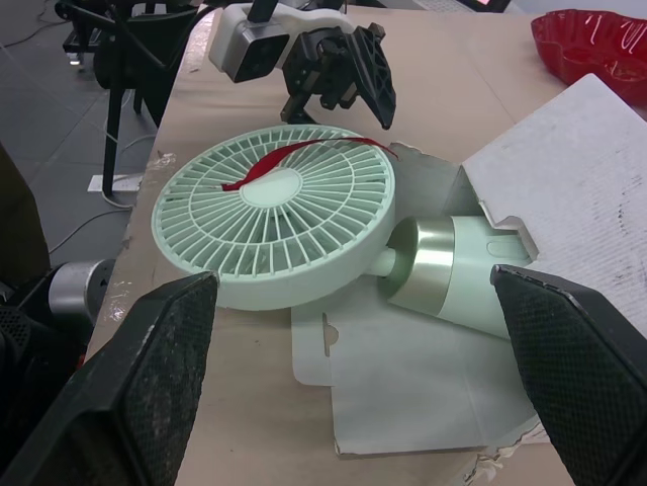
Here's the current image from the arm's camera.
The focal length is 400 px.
[request] Find the depth of the fan near (273, 229). Measure in centimetres.
[reply] ~21.9 centimetres.
[request] Which object has the greater depth, the point at (76, 304) or the point at (245, 450)?
[reply] The point at (76, 304).
[request] From the camera, how far is the point at (427, 299)? Measure in centimetres.
[reply] ~24.1 centimetres.
[request] is the point at (230, 182) closer than 20 centimetres to the camera
[reply] No.
